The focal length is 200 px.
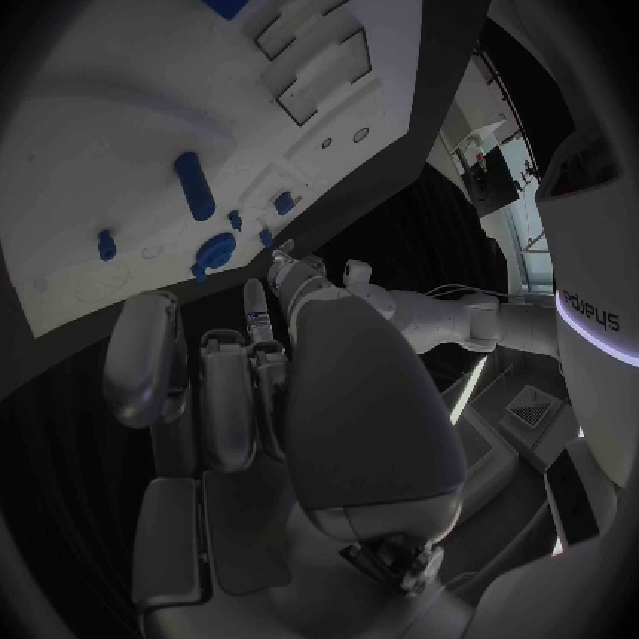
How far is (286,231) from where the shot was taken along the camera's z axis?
41.8 centimetres

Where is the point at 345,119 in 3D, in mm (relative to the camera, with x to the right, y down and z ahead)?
(30, -166, 169)

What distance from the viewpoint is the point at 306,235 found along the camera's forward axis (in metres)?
0.551

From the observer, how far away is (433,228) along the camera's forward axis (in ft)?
3.967

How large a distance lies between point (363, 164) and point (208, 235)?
0.893 ft

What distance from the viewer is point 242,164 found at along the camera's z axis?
160mm

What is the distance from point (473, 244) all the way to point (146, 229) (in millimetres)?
1803

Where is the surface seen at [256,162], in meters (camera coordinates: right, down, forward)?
(-0.061, -0.126, 0.171)

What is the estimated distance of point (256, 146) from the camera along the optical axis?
5.92 inches

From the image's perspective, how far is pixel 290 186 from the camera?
0.245 m

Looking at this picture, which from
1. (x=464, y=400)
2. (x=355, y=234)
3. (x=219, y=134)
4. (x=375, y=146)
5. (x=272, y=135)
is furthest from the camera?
(x=464, y=400)

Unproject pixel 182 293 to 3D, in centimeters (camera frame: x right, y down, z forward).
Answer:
(-26.8, -4.3, 33.4)

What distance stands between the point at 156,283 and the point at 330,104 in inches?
11.07

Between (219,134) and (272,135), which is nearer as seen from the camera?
(219,134)

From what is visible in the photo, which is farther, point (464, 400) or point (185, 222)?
point (464, 400)

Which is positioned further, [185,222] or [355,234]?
[355,234]

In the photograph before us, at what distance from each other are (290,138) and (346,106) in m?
0.062

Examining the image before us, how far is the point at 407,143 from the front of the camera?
1.017 feet

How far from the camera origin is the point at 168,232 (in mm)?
152

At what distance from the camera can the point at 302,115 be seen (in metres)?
0.122

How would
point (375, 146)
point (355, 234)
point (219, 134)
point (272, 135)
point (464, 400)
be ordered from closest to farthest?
point (219, 134), point (272, 135), point (375, 146), point (355, 234), point (464, 400)

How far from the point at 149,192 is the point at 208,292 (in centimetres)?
39.8

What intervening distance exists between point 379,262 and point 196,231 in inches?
41.42
